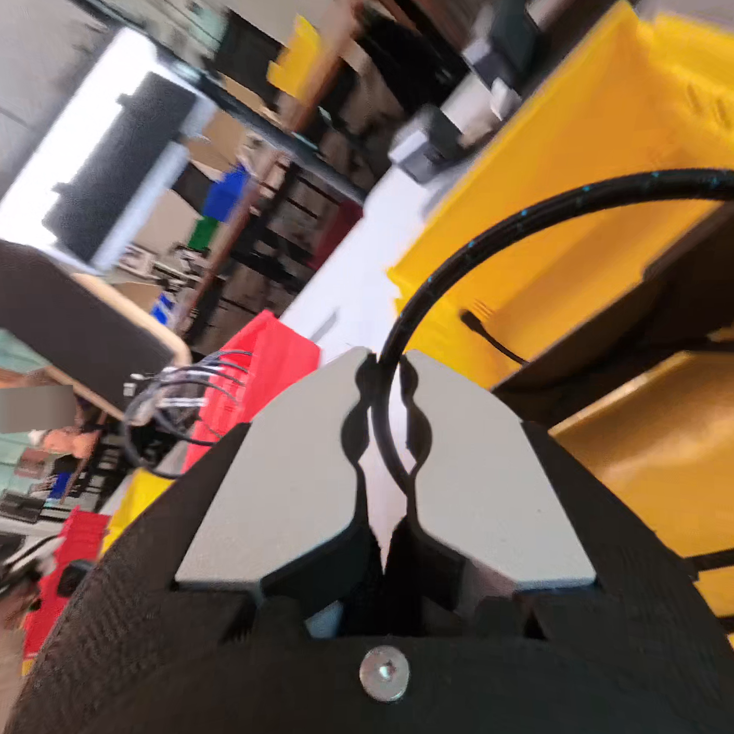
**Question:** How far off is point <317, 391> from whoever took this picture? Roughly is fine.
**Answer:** 11 cm

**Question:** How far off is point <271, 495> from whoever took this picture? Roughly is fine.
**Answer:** 8 cm

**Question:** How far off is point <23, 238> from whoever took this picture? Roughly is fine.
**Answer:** 49 cm

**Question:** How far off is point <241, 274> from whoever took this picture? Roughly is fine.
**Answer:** 401 cm

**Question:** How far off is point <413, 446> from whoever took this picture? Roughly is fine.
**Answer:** 10 cm

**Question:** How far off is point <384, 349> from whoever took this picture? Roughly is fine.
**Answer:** 13 cm

